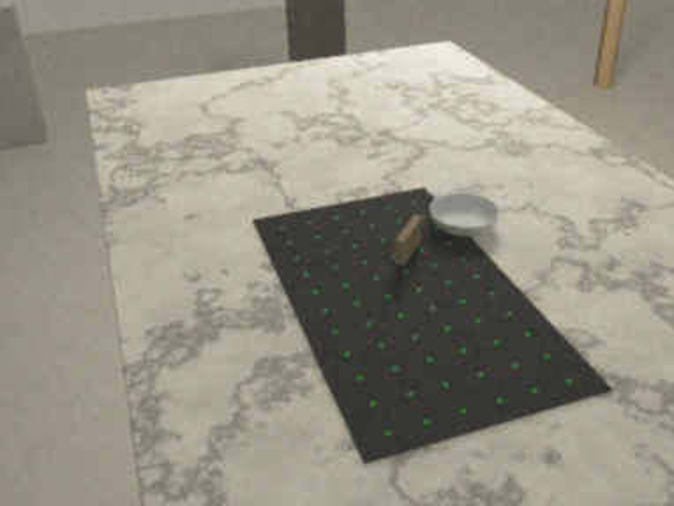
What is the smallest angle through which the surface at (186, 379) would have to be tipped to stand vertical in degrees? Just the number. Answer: 90
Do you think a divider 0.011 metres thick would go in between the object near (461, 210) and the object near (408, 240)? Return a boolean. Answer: true
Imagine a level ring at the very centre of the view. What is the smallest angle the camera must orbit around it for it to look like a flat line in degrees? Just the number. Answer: 33
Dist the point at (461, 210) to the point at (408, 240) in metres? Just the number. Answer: 0.112
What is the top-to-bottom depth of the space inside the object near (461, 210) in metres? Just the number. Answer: 0.012
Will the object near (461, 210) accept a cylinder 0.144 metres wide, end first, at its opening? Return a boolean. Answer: false
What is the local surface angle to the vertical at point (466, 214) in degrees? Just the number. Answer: 89
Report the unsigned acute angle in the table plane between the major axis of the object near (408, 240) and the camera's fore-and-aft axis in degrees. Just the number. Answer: 27
